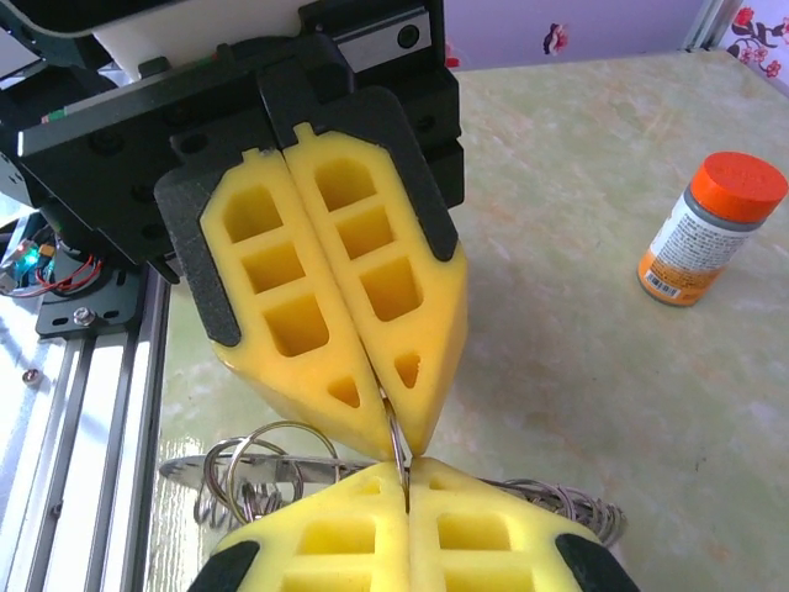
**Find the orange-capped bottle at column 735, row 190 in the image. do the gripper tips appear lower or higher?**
lower

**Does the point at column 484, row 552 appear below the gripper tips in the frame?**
yes

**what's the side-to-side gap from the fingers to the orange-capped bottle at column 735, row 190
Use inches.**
right 8.2

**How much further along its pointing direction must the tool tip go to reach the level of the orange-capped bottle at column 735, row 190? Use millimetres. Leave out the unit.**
228

